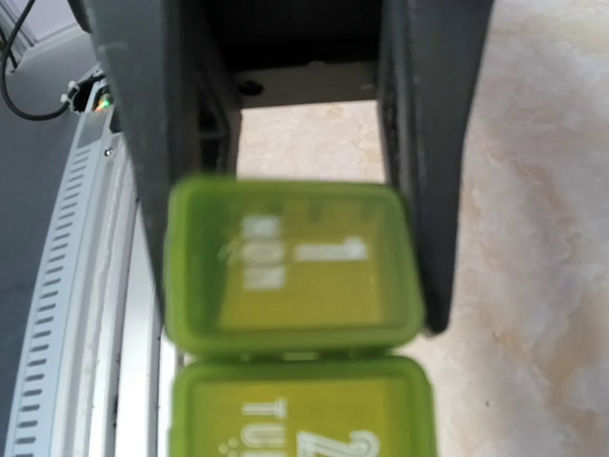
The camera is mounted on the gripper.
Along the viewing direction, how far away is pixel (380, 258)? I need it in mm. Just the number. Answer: 83
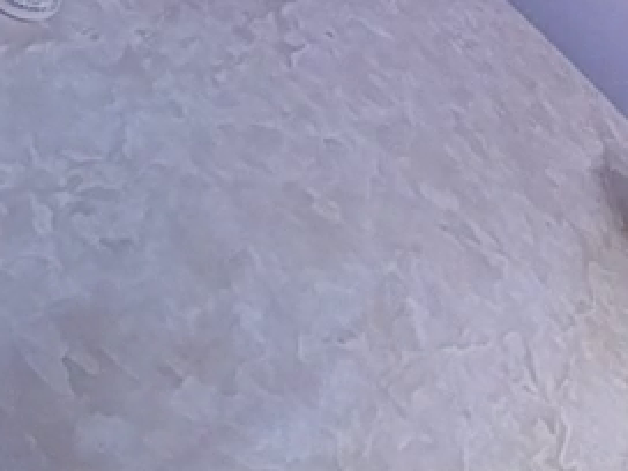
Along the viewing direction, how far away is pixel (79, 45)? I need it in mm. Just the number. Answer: 333
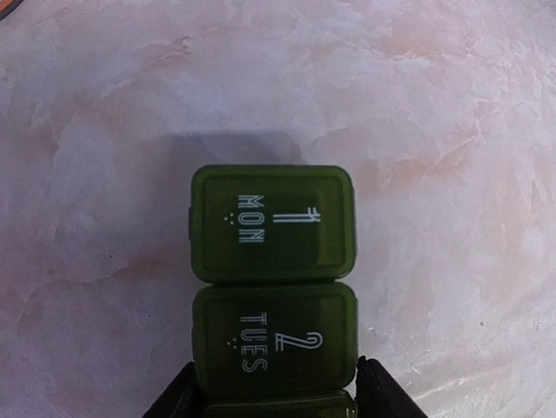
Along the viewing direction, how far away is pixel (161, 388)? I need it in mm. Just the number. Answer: 95
